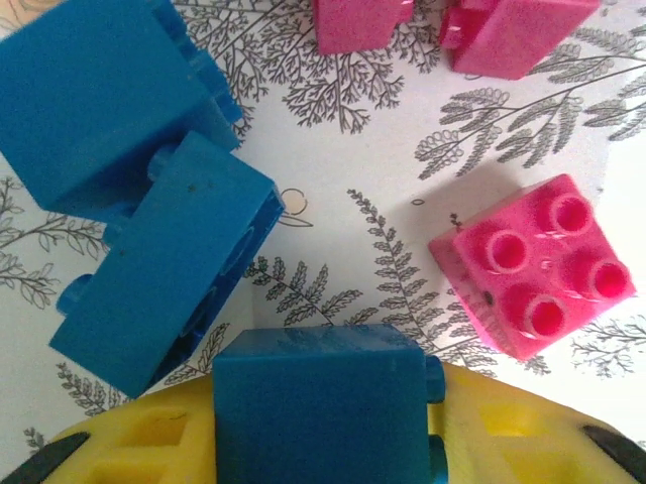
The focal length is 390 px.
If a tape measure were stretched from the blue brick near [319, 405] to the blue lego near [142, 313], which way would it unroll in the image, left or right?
left
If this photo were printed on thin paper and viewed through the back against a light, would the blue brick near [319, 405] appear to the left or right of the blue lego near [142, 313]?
left
